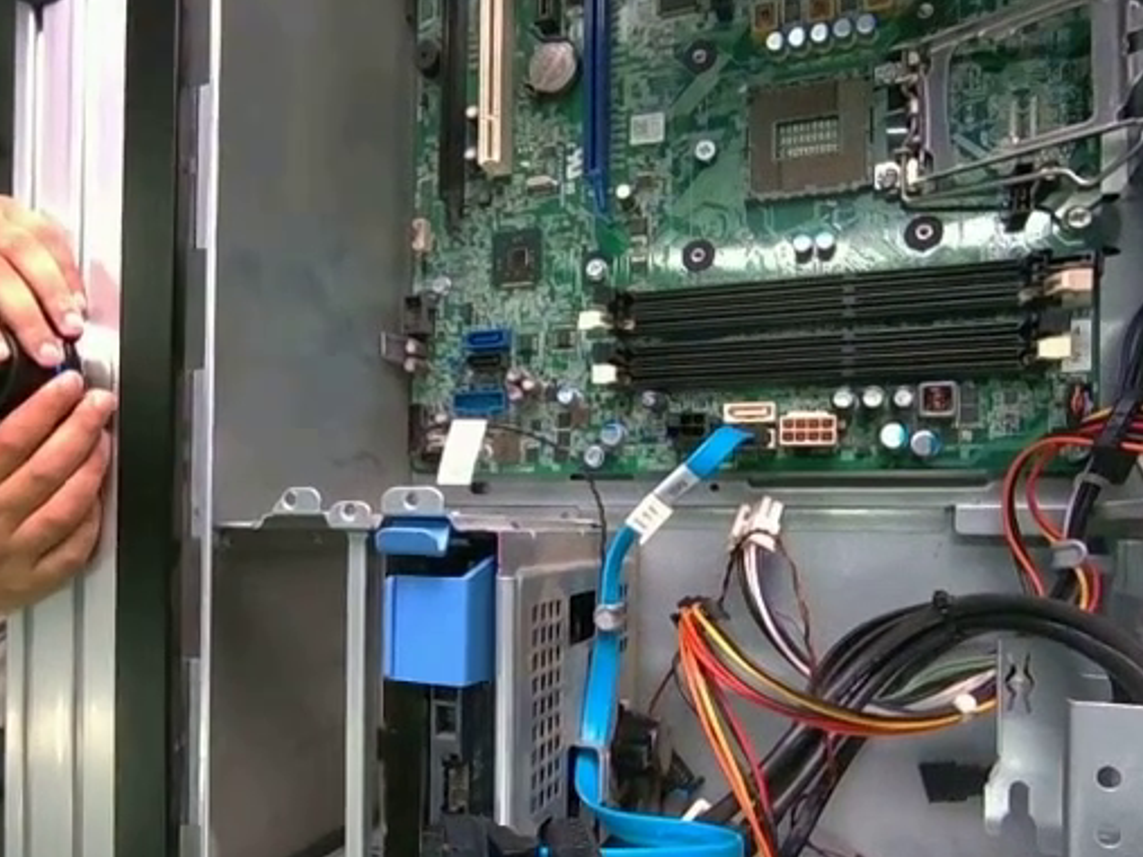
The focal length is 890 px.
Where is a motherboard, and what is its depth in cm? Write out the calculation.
Position in the image: (781, 197)
Edges: (413, 219), (1108, 219)
Size in the image = 1108 − 413 = 695 px
Physical size ≈ 24.3 cm
Distance = focal length × physical size ÷ size in the image = 890 × 24.3 ÷ 695 = 31.1 cm
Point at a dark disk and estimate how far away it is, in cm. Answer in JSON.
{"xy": [925, 231], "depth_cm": 29.6}
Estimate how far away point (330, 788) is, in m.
0.32
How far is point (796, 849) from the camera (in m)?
0.30
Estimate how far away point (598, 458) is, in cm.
34.0
